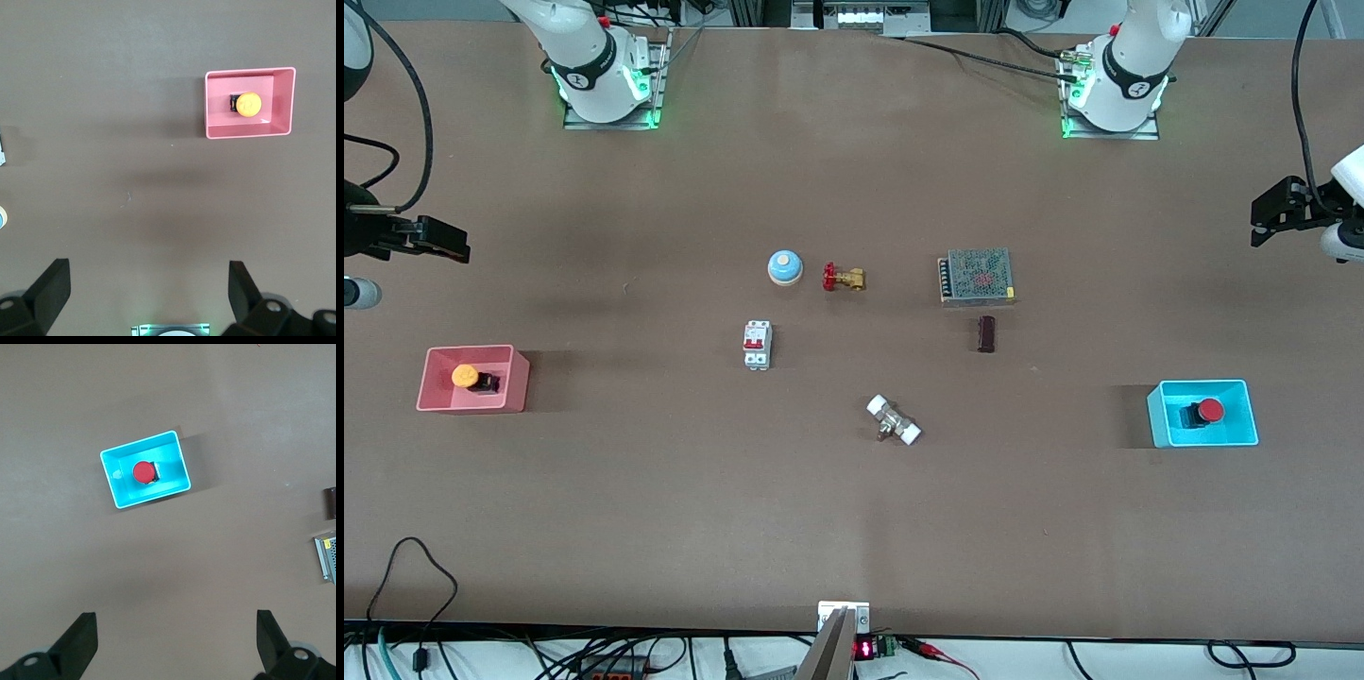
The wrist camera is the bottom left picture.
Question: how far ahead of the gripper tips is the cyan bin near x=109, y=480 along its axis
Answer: In the pointing direction, the distance still to close between the jaws and the cyan bin near x=109, y=480 is 336 millimetres.

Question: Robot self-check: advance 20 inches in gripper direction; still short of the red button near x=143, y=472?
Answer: No

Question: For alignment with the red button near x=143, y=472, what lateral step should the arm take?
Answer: For the fingers to line up with the red button near x=143, y=472, the hand should shift 81 millimetres left.

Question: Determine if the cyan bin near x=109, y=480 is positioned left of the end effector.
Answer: Yes

